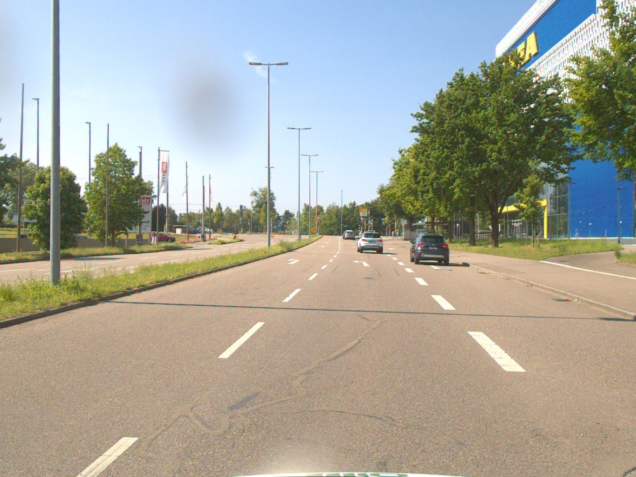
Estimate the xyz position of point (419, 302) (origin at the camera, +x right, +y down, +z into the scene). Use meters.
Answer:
(2.22, 1.34, 14.07)

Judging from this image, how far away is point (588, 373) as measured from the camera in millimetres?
7326

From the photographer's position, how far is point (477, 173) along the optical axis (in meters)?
48.1

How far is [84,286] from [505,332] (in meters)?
8.61

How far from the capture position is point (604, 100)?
28.1 metres

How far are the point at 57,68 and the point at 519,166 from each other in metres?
43.6

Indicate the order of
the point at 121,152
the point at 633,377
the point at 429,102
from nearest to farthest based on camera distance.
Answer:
the point at 633,377 < the point at 429,102 < the point at 121,152

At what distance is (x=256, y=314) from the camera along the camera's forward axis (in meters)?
11.6

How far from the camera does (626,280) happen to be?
19.4m

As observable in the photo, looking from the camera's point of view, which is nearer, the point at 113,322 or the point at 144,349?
the point at 144,349

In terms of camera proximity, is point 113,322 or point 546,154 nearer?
point 113,322

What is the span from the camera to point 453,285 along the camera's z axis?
18.8 metres

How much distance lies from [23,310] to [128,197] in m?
56.6

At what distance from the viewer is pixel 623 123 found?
28.9 metres

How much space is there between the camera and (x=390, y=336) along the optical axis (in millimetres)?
9646

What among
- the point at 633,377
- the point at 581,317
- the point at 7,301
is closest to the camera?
the point at 633,377

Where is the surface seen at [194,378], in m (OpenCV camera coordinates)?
(-1.28, 1.39, 6.70)

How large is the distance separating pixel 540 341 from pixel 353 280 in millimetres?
10567

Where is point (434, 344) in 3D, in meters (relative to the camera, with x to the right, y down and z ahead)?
(1.64, 1.43, 9.07)

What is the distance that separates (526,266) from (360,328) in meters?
19.1

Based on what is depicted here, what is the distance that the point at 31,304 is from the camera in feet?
35.3

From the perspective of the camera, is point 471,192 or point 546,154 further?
point 471,192

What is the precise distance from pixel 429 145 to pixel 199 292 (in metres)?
40.1
